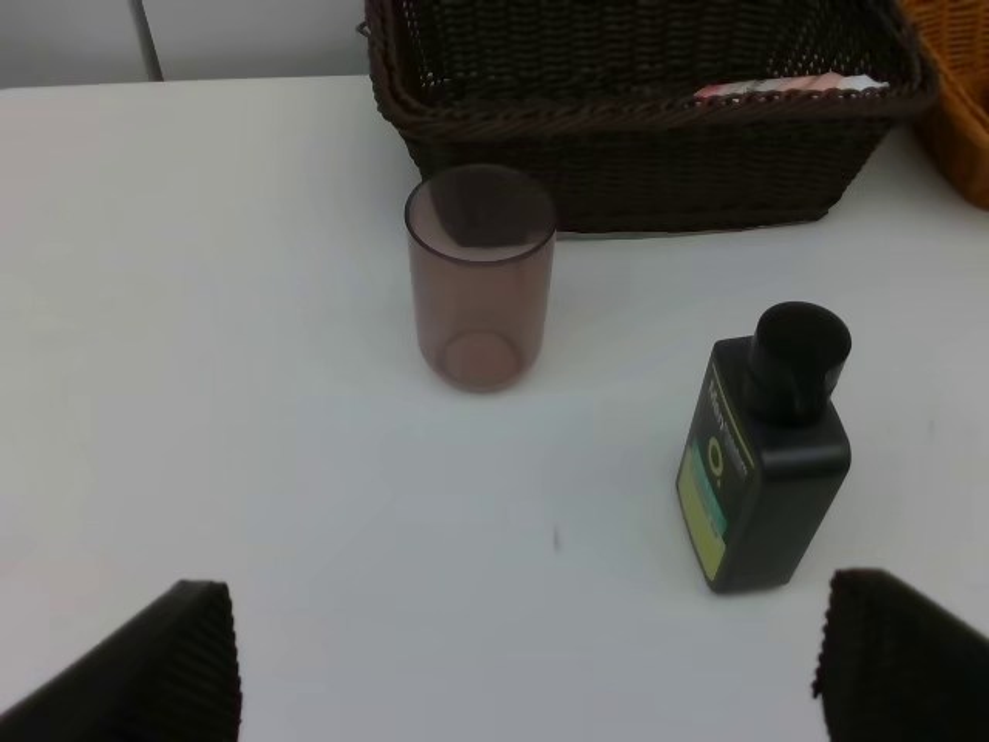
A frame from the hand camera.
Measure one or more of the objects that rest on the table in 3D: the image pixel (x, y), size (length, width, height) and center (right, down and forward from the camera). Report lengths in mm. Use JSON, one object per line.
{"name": "black bottle", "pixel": [767, 455], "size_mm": [63, 32, 136], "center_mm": [102, 34, 370]}
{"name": "translucent brown cup", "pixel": [482, 237], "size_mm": [65, 62, 95], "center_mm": [-7, -39, 454]}

